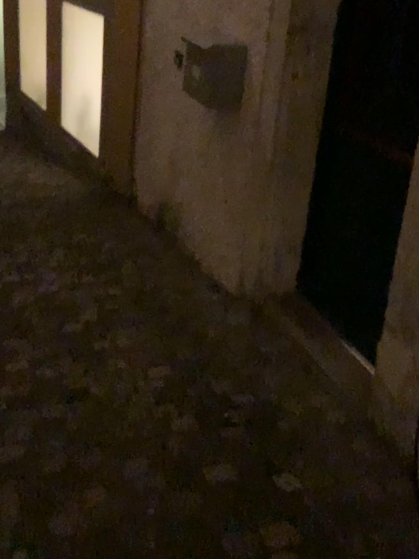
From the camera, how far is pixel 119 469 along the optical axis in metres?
2.21

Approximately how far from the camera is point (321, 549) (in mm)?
1922

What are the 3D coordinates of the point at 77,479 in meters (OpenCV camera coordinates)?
(-0.37, 0.56, 2.16)

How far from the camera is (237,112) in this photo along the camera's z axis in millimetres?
3307

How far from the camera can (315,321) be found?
10.5 feet

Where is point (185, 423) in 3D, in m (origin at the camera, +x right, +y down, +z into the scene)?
(-0.08, 0.47, 2.47)

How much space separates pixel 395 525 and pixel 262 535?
0.37 meters

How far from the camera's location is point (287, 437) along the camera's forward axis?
242 centimetres

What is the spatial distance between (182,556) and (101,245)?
104 inches

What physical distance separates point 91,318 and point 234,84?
119cm

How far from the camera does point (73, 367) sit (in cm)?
281

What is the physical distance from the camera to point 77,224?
4705mm

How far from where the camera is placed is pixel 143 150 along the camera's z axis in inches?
192

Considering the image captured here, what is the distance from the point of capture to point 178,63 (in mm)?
3419

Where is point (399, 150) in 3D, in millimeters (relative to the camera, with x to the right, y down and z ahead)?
(649, -440, 2537)

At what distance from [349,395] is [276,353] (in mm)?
416

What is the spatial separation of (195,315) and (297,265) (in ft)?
1.68
